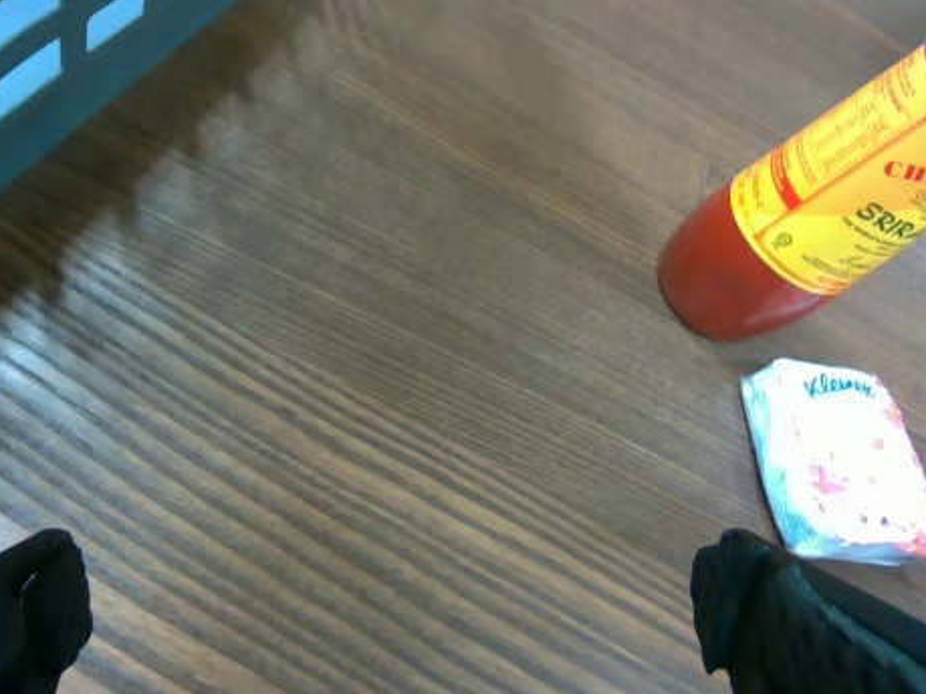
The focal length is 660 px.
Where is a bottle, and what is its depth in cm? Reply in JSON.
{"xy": [916, 142], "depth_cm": 19.5}
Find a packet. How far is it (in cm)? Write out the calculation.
Location: (850, 495)
Endpoints: (806, 363), (872, 562)
Apparent span = sqrt((872 - 806)^2 + (562 - 363)^2) = 210 px
Actual span ≈ 7.6 cm
Depth = focal length * actual span / apparent span = 660 * 7.6 / 210 = 23.9 cm
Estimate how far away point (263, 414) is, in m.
0.204
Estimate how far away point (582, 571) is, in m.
0.214
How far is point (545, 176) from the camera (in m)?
0.300
